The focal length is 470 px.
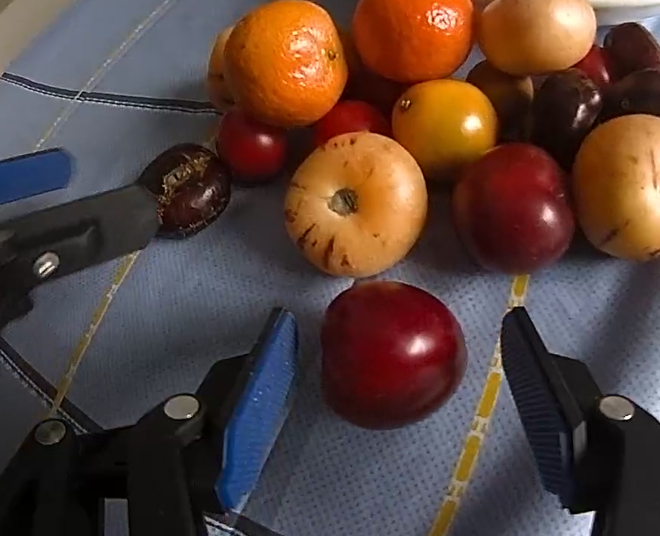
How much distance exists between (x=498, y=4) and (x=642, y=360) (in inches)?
5.06

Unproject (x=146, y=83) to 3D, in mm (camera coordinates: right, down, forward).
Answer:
(-124, -114, 269)

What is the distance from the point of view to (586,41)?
0.419 ft

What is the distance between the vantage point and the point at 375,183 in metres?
0.14

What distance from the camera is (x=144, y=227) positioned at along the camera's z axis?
129 mm

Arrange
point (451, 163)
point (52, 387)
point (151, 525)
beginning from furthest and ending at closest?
1. point (52, 387)
2. point (451, 163)
3. point (151, 525)

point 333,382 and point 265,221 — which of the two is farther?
point 265,221

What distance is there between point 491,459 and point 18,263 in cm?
13.3

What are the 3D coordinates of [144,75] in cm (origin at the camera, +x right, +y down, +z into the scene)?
(-12.9, -12.3, 27.5)

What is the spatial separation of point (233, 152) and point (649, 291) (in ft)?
0.54

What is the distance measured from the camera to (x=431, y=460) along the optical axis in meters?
0.13

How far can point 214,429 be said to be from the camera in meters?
0.08

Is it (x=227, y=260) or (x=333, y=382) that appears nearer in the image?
(x=333, y=382)

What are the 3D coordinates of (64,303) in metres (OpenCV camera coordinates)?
(-0.127, 0.021, 0.196)

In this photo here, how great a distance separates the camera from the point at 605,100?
130 millimetres

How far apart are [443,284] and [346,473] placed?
69mm

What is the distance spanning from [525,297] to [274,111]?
106mm

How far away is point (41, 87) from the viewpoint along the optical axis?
12.34 inches

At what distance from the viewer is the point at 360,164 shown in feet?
0.45

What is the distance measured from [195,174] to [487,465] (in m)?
0.15

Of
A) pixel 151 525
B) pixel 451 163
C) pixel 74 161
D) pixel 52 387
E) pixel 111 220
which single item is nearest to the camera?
pixel 151 525

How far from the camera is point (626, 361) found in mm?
118

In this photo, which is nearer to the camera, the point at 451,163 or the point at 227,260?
the point at 451,163
